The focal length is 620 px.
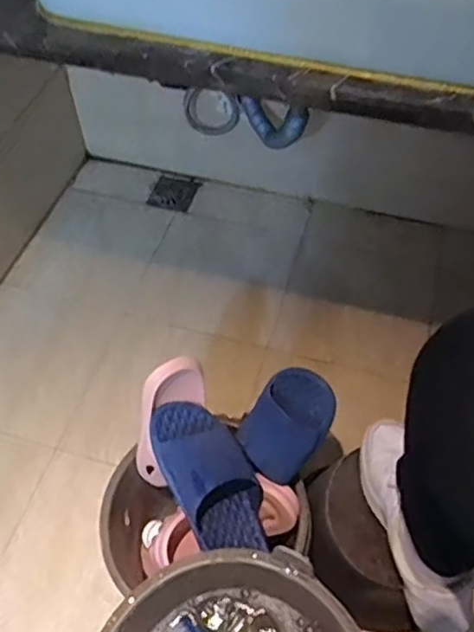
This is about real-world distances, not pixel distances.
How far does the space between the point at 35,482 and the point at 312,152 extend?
0.841 metres

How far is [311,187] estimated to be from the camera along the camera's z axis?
138.2 centimetres

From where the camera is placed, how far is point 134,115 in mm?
1377

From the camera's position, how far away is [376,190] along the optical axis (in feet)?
4.316

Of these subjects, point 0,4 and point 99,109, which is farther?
point 99,109

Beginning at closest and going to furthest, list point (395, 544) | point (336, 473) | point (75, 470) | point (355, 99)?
point (355, 99) → point (395, 544) → point (336, 473) → point (75, 470)

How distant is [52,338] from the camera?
3.889 ft

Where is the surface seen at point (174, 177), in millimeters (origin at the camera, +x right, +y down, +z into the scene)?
(-149, -334, 1472)

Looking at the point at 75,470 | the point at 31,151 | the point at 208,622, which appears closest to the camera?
the point at 208,622

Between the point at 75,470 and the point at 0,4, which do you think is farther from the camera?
the point at 75,470

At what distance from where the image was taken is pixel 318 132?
4.169ft

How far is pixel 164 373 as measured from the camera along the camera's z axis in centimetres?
79.6

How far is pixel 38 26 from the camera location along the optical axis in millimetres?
642

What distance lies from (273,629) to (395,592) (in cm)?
22.7

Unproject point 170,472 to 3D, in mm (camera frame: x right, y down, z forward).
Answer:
(-81, 191, 780)

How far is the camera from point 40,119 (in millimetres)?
1289

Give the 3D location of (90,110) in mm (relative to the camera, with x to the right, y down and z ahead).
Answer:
(-333, -469, 1399)

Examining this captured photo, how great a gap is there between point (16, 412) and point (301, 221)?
0.724m

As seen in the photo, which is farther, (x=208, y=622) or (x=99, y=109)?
(x=99, y=109)

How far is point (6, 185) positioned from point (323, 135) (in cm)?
65.6

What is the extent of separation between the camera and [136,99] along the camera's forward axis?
134.0 cm

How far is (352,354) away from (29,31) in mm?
773

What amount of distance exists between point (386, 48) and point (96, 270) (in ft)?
2.505
